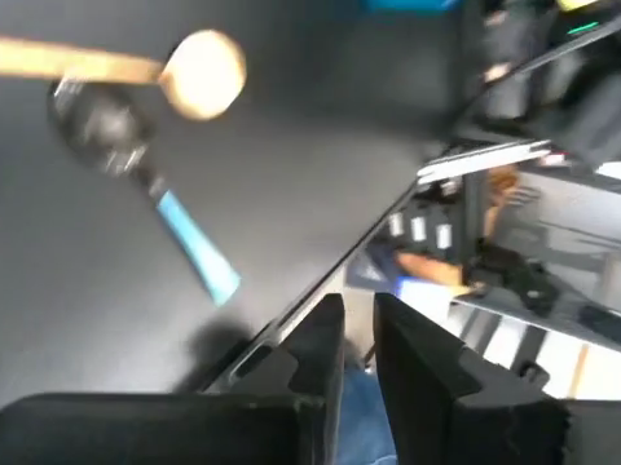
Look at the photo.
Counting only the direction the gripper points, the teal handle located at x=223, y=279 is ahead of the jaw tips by 6.6 inches.
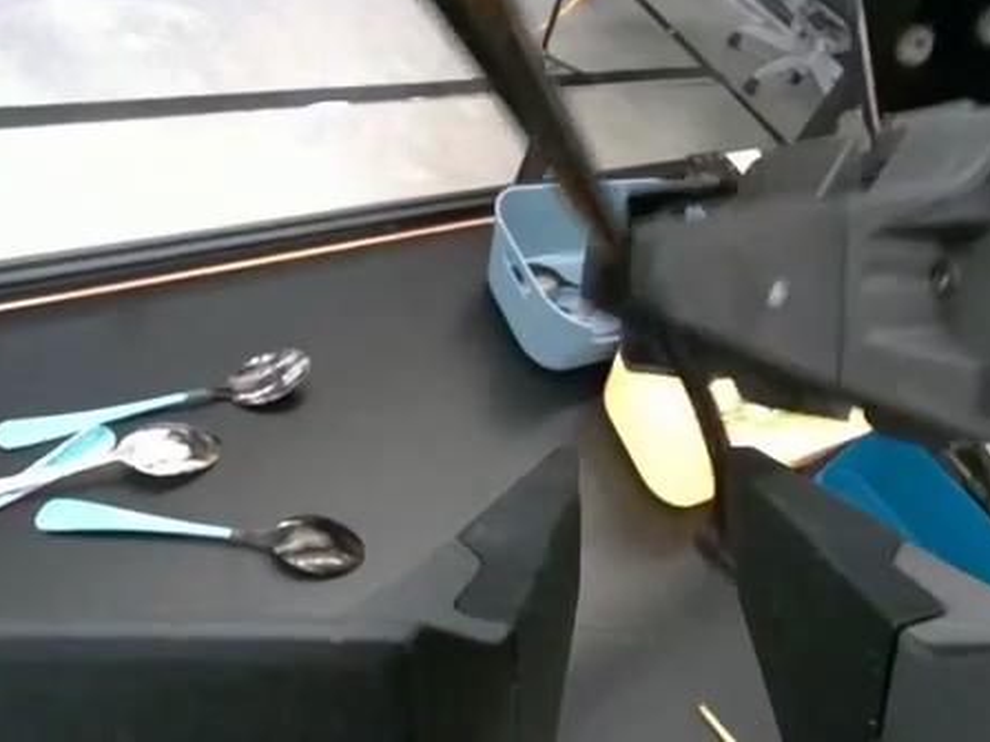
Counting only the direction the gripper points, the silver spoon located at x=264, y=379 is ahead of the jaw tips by 13.1 inches.
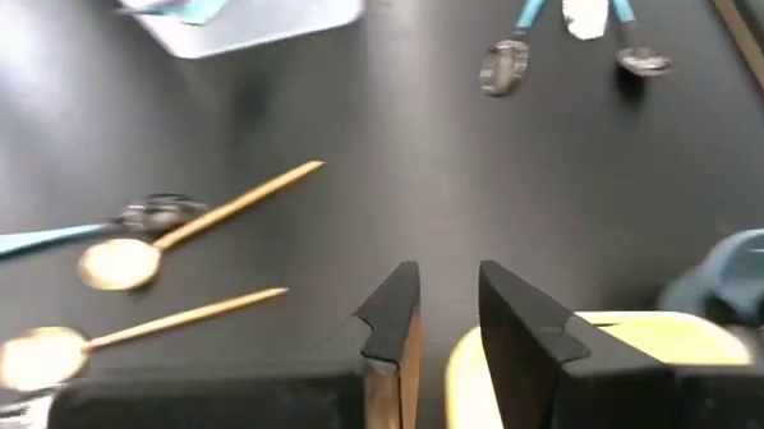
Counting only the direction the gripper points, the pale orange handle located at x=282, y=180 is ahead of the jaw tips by 8.6 inches.
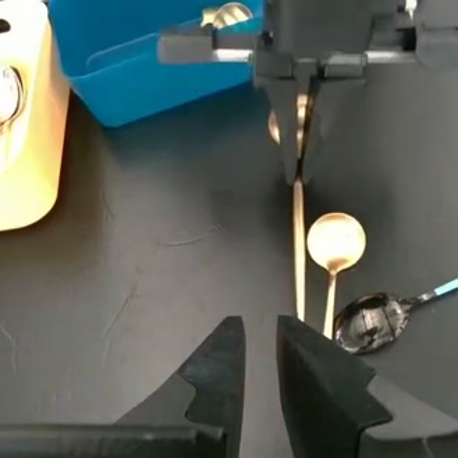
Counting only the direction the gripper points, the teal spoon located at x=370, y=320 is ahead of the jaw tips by 6.6 inches.
